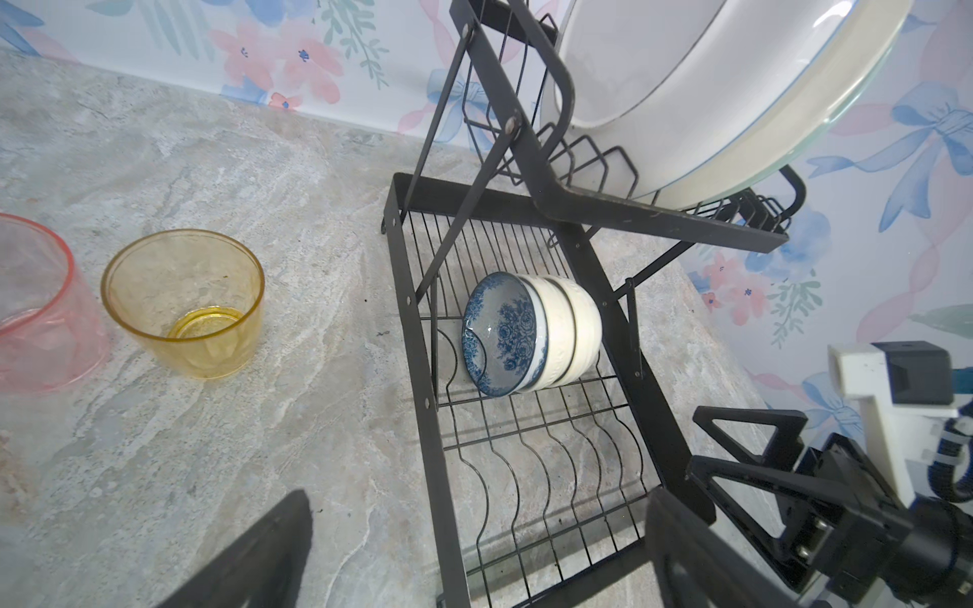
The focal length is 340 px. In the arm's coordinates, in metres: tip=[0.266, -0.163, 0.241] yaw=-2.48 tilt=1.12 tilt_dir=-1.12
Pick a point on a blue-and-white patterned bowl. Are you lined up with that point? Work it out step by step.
Blue-and-white patterned bowl: pixel (498, 317)
Going straight down, the gripper lands at: (357, 548)
Error right in the picture ≈ 0.111 m
Error up in the picture ≈ 0.206 m
Picture right, in the arm's axes = (cos(yaw), sin(yaw)) = (cos(-2.48), sin(-2.48)) = (-0.789, -0.614)
Picture up, in the arm's axes = (-sin(yaw), cos(yaw)) = (0.614, -0.789)
Move = error right * picture right + error up * picture up = 0.111 * (-0.789, -0.614) + 0.206 * (0.614, -0.789) = (0.039, -0.231) m
New position = tip + move = (0.266, -0.163) + (0.039, -0.231) = (0.305, -0.394) m
Length of the move = sqrt(0.039^2 + (-0.231)^2) = 0.234 m
Lined up (within 0.02 m)? 0.234 >= 0.02, so no
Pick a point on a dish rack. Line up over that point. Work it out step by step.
Dish rack: pixel (545, 457)
Going straight down, the gripper lands at: (357, 548)
Error right in the picture ≈ 0.184 m
Error up in the picture ≈ 0.080 m
Picture right, in the arm's axes = (cos(yaw), sin(yaw)) = (cos(-2.48), sin(-2.48)) = (-0.789, -0.614)
Picture up, in the arm's axes = (-sin(yaw), cos(yaw)) = (0.614, -0.789)
Move = error right * picture right + error up * picture up = 0.184 * (-0.789, -0.614) + 0.080 * (0.614, -0.789) = (-0.096, -0.176) m
New position = tip + move = (0.266, -0.163) + (-0.096, -0.176) = (0.170, -0.339) m
Length of the move = sqrt((-0.096)^2 + (-0.176)^2) = 0.200 m
Lined up already (within 0.02 m)? 0.200 >= 0.02, so no
